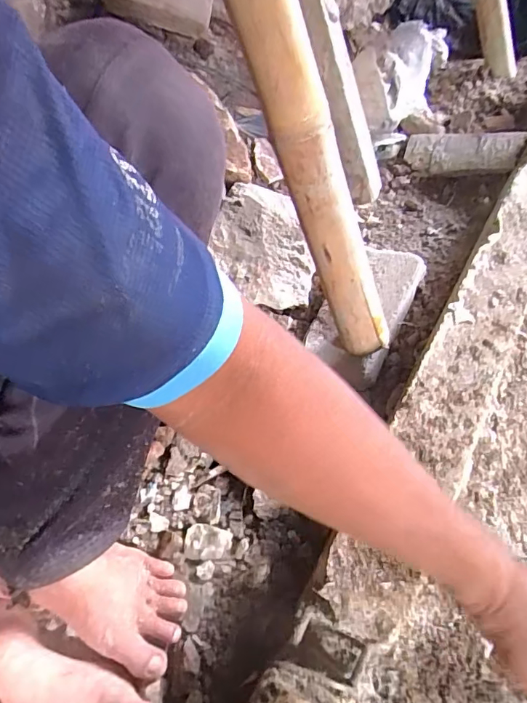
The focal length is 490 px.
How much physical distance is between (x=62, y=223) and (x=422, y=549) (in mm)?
275

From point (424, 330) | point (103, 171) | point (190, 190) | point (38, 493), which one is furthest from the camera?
point (424, 330)

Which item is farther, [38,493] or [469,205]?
[469,205]

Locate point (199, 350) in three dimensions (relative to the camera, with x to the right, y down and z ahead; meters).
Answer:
(-0.031, 0.000, 0.234)

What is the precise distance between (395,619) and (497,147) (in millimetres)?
620

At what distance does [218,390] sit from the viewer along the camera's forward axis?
25.8 cm

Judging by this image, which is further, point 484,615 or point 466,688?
point 466,688

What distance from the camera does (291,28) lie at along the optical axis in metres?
0.36

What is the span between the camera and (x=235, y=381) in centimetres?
25.8

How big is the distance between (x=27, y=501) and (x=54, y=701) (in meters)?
0.18

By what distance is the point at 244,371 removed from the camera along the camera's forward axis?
259 millimetres

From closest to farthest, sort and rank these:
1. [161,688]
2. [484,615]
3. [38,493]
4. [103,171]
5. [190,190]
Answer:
[103,171], [190,190], [484,615], [38,493], [161,688]

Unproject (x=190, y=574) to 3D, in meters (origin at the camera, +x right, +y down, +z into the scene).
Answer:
(-0.078, 0.238, 0.518)

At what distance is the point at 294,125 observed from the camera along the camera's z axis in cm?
39.8

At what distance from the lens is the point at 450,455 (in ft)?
1.50

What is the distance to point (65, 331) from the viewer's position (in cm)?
18.8

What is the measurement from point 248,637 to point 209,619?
42 millimetres

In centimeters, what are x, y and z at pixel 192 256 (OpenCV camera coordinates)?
(-3.3, -4.3, 22.5)

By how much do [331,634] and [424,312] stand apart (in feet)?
1.24

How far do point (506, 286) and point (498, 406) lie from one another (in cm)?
13.6

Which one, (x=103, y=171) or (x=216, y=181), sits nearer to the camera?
(x=103, y=171)

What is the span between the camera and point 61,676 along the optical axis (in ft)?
1.44

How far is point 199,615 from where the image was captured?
1.609 ft
